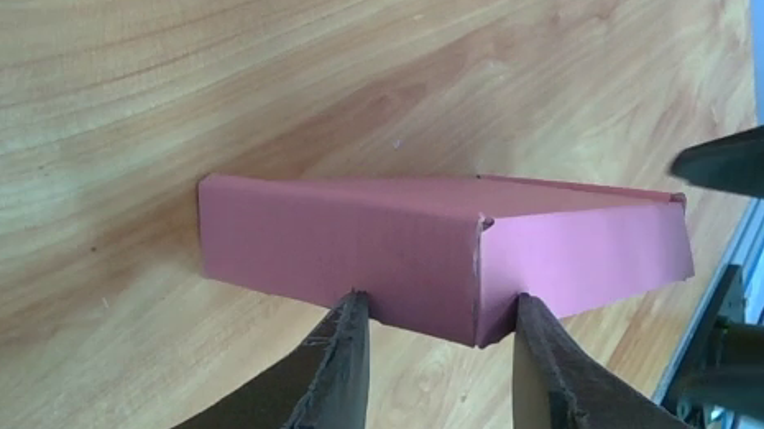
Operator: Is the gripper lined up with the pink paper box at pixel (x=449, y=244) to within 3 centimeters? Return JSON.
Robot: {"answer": true}
